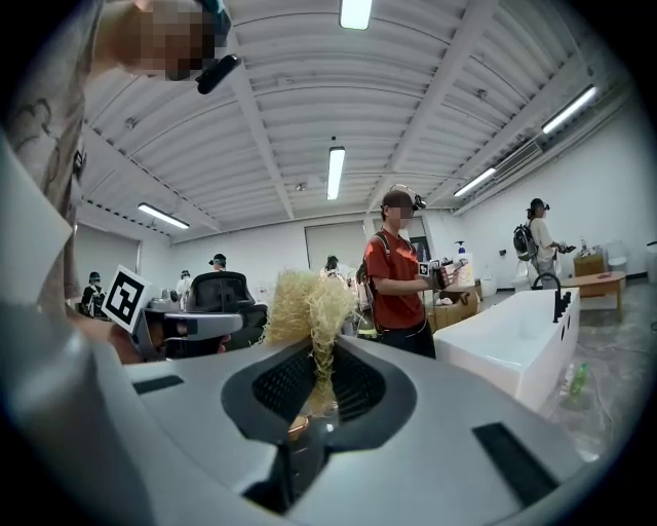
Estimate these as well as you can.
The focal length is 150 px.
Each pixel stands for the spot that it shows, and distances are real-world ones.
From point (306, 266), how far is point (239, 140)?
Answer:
2.72 m
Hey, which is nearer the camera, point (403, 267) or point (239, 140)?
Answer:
point (403, 267)
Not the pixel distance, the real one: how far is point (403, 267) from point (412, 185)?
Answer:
3.03 m
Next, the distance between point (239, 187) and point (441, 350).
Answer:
3.31 m
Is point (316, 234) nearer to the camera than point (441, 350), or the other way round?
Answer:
point (441, 350)
